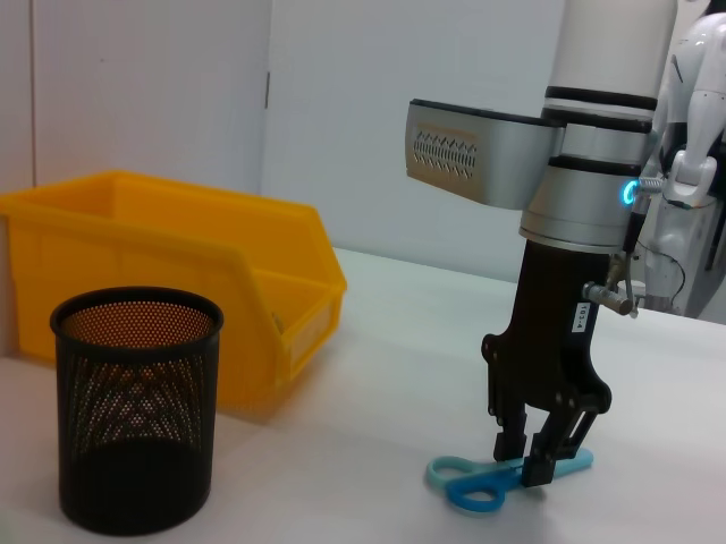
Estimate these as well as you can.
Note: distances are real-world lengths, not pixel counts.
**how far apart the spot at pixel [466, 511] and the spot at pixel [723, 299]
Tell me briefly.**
Roughly 175.8 centimeters in a straight line.

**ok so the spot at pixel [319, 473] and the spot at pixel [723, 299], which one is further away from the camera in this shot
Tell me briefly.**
The spot at pixel [723, 299], by depth.

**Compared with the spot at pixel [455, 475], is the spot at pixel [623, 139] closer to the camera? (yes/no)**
Yes

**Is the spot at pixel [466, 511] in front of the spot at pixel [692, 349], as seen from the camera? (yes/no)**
Yes

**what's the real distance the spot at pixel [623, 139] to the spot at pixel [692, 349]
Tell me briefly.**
roughly 42.2 centimeters

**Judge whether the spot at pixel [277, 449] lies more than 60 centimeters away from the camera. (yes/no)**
No

